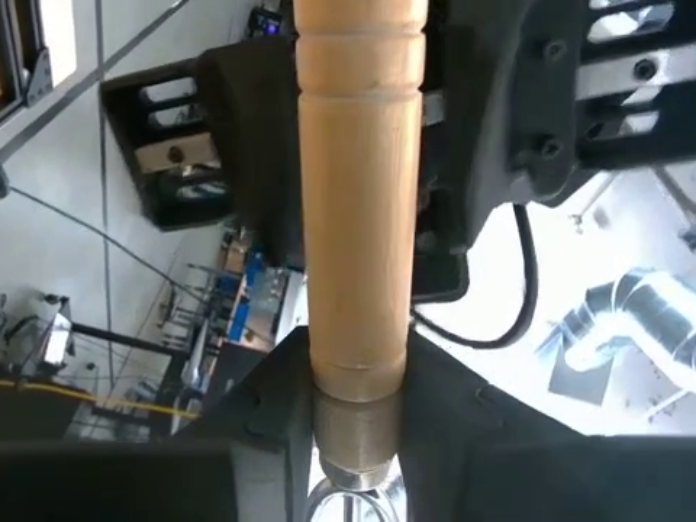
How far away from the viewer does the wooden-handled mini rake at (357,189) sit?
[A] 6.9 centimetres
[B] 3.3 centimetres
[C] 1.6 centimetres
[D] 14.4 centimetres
[A] 6.9 centimetres
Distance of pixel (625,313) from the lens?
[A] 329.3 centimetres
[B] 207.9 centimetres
[B] 207.9 centimetres
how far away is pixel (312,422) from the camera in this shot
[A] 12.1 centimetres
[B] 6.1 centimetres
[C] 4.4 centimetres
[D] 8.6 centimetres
[D] 8.6 centimetres
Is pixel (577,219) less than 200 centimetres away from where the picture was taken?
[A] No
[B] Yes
[A] No
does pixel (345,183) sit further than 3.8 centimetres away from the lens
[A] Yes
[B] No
[A] Yes
